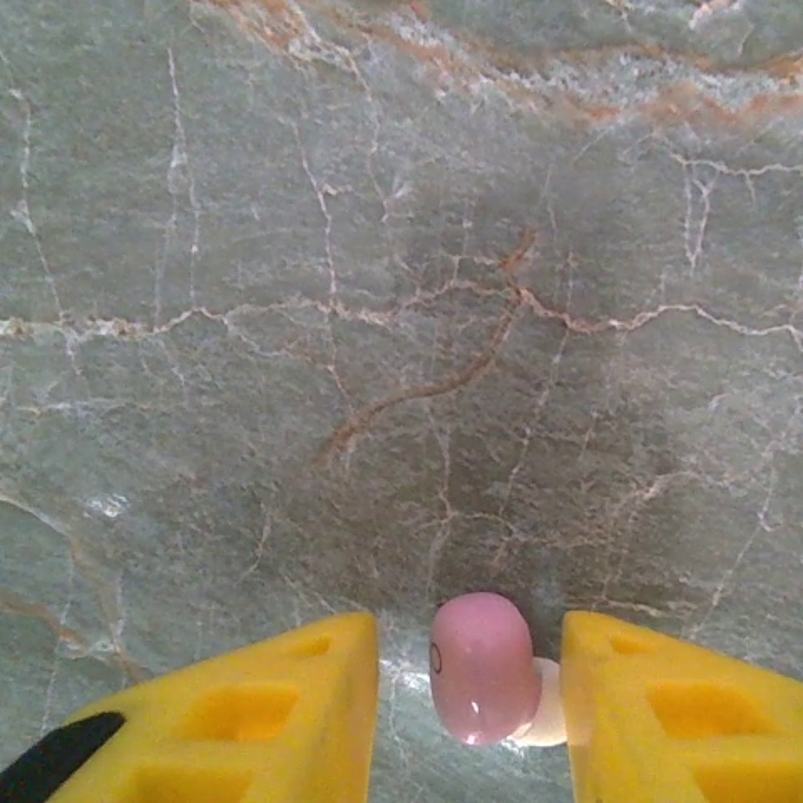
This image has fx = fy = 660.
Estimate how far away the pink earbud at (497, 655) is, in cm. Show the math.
Actual size ≈ 2.0 cm
Endpoints: (497, 594), (497, 741)
Apparent size = 741 − 594 = 147 px
Depth = focal length × actual size / apparent size = 660 × 2.0 / 147 = 9.0 cm
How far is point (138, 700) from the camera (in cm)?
6.6
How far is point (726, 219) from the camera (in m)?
0.088
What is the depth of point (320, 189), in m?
0.090
